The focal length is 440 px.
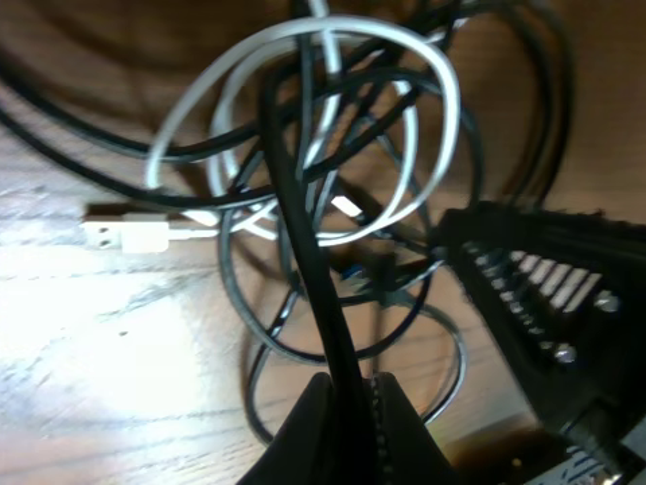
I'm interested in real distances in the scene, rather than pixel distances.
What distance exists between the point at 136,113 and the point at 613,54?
0.249 metres

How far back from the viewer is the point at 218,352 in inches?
7.75

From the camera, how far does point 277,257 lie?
0.627 feet

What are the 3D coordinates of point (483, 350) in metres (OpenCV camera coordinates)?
(0.108, 0.073, 0.285)

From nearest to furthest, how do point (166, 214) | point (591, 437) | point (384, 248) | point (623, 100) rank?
point (591, 437), point (166, 214), point (384, 248), point (623, 100)

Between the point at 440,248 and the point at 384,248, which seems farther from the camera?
the point at 384,248

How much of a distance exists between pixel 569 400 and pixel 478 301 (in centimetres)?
4.1

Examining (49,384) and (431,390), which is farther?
(431,390)

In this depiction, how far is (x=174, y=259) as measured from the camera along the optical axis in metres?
0.172

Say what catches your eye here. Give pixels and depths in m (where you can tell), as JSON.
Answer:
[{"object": "white plug", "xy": [123, 236], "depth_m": 0.160}, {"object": "black cable", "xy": [304, 256]}]

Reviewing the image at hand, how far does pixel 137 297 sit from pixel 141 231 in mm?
27

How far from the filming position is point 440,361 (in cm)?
26.9

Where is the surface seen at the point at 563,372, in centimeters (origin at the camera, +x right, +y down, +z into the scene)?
(7.3, 4.0, 12.8)

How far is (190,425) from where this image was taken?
20.5cm

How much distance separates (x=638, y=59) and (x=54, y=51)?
293mm

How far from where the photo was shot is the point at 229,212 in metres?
0.162

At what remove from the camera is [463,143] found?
0.694 ft

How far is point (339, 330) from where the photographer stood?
0.084 meters
